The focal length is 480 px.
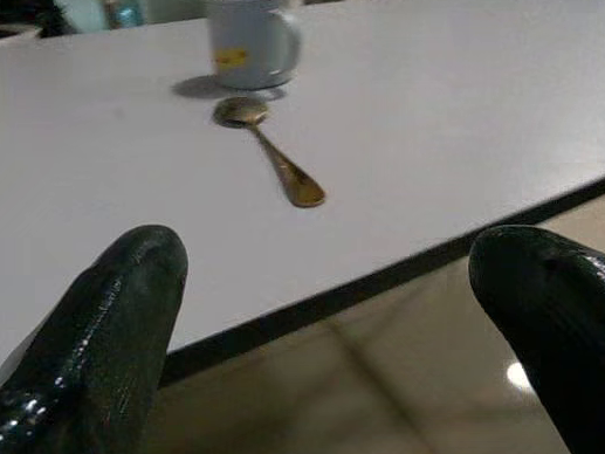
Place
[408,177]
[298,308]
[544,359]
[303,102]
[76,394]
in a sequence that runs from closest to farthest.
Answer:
[76,394] → [544,359] → [298,308] → [408,177] → [303,102]

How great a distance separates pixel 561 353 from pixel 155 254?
0.070 meters

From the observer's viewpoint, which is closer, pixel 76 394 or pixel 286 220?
pixel 76 394

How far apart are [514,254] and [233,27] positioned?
1.197ft

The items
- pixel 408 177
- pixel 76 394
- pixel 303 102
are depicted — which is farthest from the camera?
pixel 303 102

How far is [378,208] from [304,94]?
197 millimetres

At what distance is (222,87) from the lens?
44.7cm

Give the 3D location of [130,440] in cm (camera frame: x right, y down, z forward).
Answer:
(-2.6, 3.2, 7.2)

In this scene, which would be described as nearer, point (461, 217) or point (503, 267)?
point (503, 267)

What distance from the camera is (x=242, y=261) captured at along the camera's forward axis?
22.8 cm

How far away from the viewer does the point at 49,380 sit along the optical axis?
5.7cm

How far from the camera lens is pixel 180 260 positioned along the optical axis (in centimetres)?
9.9

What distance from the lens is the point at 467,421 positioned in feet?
2.801

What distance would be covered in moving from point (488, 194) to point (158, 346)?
0.770 feet

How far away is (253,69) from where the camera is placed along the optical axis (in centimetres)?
41.6

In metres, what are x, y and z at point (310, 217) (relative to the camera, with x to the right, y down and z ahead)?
(0.004, -0.006, 0.259)

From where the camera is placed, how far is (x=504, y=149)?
1.055 ft

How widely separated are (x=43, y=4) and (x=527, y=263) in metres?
1.060

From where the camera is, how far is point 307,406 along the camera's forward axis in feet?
2.874

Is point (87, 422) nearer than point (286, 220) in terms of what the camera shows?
Yes

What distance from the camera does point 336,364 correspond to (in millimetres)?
938

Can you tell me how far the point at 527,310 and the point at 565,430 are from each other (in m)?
0.019

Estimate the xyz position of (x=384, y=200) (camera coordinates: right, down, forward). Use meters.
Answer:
(0.047, -0.015, 0.271)
